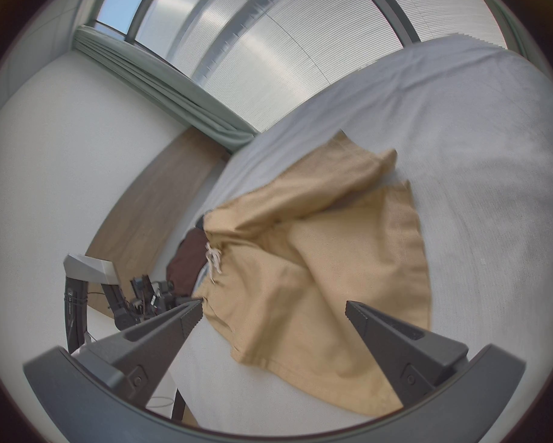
Tell me the distance from the viewpoint to the spot at [254, 130]. I need it in cm. about 114.2 cm
From this vantage point, how far off is the spot at [205, 126]? I need it in cm. about 103.9 cm
Depth check: which is nearer the camera, the spot at [243, 272] or the spot at [329, 252]? the spot at [329, 252]
What's the camera depth reading for the spot at [291, 150]? I need it in cm. about 47.4 cm
Is the spot at [220, 264] out past 20 cm from the camera? True or false? true
I need to know if the spot at [337, 226] is closer than 39 cm to the camera. True or false? true
